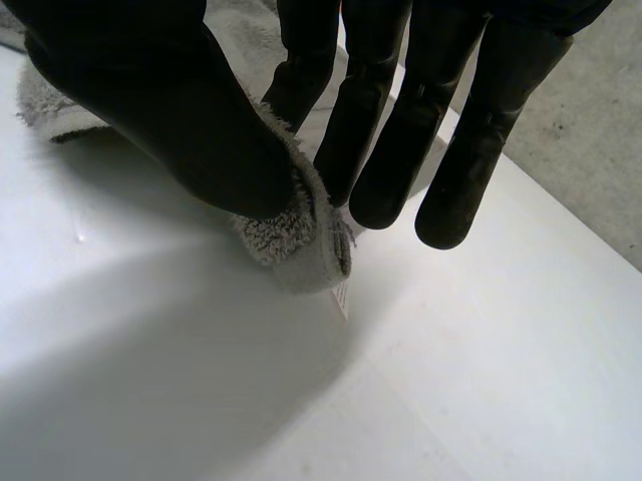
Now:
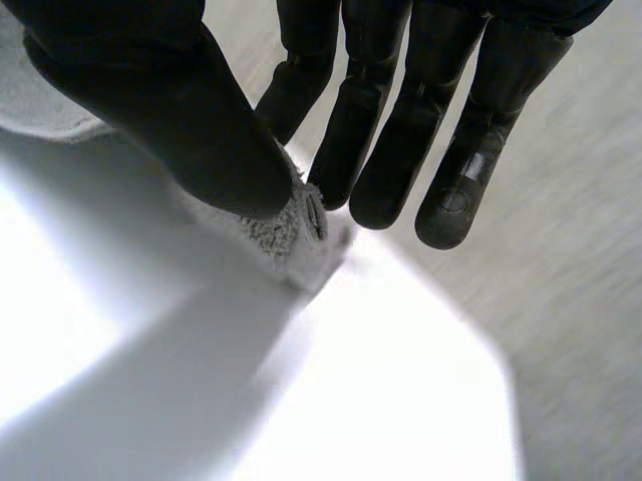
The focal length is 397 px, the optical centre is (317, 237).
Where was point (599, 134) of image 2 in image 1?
out of view
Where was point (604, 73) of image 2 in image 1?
out of view
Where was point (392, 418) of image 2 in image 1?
out of view
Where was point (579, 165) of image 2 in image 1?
out of view
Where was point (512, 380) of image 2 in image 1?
out of view
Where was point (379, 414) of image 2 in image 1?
out of view
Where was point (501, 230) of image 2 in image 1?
out of view
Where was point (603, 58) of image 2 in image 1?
out of view
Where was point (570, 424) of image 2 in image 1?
out of view
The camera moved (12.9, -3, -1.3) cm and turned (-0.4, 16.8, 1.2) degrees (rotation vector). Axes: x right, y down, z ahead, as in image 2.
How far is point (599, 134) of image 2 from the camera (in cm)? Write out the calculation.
Match in image 1: out of view, so can't triangulate
Estimated depth ~ 52.9 cm
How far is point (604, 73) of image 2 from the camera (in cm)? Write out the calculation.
Match in image 1: out of view, so can't triangulate
Estimated depth ~ 50.9 cm
